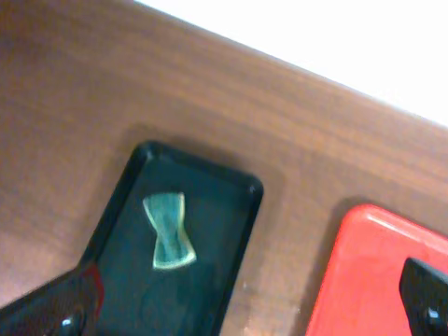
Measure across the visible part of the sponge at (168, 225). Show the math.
Real size ≈ 10.0 cm
Edges: (163, 192), (176, 267)
Apparent size = √((176 − 163)² + (267 − 192)²) = 76 px
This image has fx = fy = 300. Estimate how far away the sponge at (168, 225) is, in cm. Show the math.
Distance = focal length × real size ÷ apparent size = 300 × 10.0 ÷ 76 = 39.5 cm
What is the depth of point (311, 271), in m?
0.435
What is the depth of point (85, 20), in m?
0.511
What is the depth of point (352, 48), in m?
0.470
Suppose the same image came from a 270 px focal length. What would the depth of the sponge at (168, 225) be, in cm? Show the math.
Distance = focal length × real size ÷ apparent size = 270 × 10.0 ÷ 76 = 35.5 cm
